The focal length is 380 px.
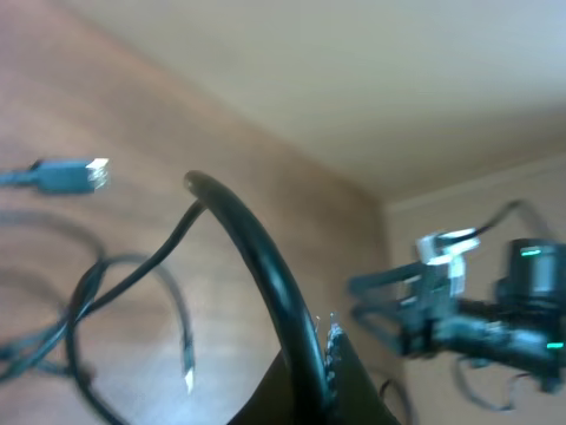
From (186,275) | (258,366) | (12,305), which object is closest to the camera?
(12,305)

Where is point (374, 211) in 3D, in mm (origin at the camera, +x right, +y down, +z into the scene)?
(242, -1, 989)

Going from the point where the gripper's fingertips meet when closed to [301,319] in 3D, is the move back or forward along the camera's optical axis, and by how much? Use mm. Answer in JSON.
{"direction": "back", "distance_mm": 24}

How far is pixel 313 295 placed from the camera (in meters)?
0.694

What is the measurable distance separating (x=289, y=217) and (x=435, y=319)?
40.1 centimetres

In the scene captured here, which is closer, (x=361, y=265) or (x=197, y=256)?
(x=197, y=256)

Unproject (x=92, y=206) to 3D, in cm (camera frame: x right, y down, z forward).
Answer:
(-20.6, -0.7, 43.9)

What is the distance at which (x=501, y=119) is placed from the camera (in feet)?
2.260

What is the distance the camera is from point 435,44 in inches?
20.63

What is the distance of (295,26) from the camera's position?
0.498 m

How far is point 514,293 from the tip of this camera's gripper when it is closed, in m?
0.340

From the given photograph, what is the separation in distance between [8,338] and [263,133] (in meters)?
0.483

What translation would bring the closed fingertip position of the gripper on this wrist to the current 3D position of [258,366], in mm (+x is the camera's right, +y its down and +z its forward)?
(-42, 187, 459)

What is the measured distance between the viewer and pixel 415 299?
33.3 centimetres

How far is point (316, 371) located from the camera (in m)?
0.067

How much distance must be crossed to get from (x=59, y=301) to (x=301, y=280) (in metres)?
0.386

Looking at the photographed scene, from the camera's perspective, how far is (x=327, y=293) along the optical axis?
28.67 inches

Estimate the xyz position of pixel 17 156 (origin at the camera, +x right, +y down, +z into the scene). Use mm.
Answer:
(-258, -55, 398)

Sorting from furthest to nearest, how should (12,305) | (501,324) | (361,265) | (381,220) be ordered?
(381,220) > (361,265) > (12,305) > (501,324)

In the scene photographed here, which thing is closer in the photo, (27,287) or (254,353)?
(27,287)

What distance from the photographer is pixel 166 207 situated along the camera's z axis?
0.512 meters

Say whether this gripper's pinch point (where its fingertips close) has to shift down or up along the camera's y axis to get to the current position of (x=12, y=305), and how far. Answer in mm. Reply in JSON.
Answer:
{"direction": "down", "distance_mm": 48}

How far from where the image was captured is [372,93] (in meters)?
0.621

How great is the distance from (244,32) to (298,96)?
0.490 ft

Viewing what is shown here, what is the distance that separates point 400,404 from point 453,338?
579 millimetres

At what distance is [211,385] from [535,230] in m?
0.736

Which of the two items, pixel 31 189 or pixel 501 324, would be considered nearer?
pixel 501 324
